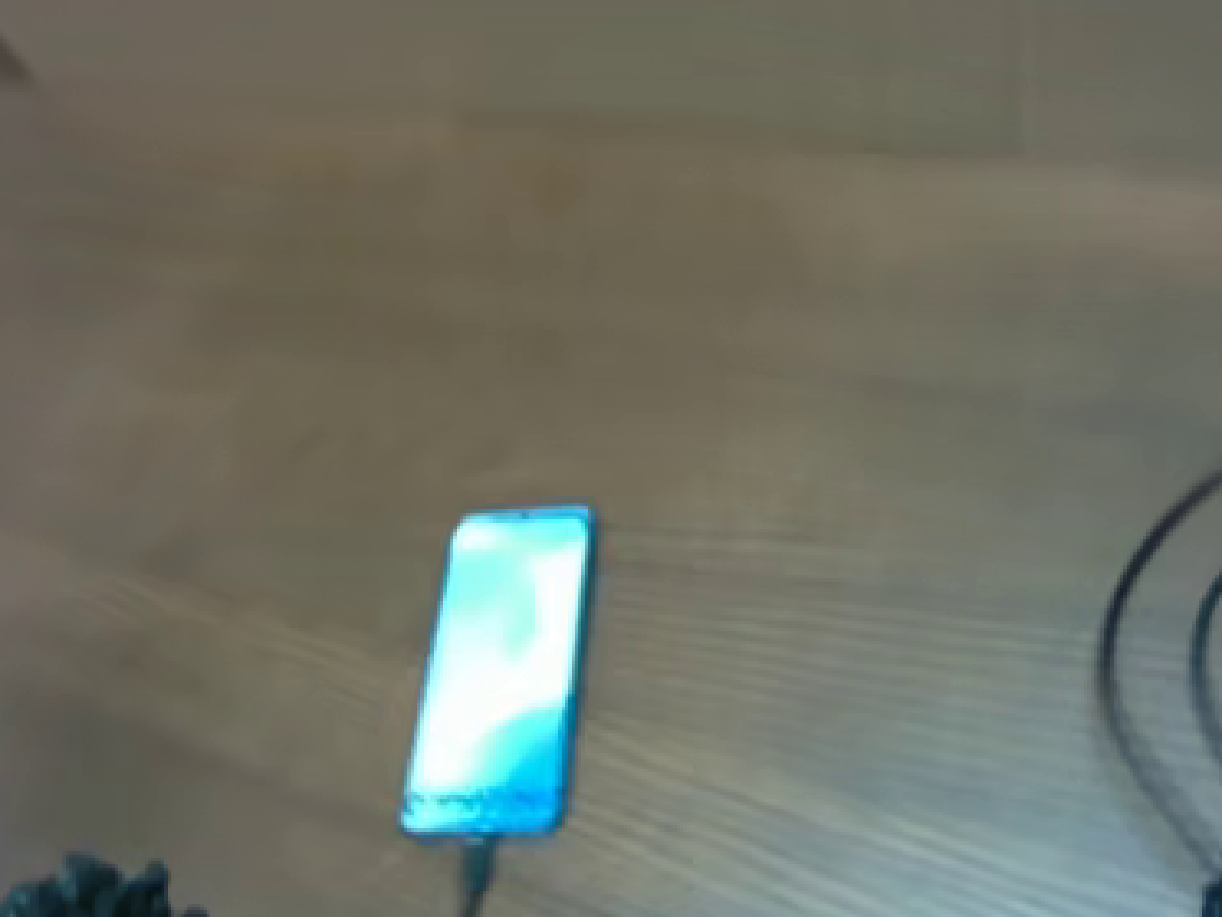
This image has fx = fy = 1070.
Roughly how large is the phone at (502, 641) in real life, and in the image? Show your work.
True size ≈ 16.1 cm
Edges: (480, 832), (518, 509)
Size in pixels = sqrt((518 - 480)^2 + (832 - 509)^2) = 325 px
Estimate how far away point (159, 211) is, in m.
0.77
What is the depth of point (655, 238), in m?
0.63
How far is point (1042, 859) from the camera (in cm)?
41.0
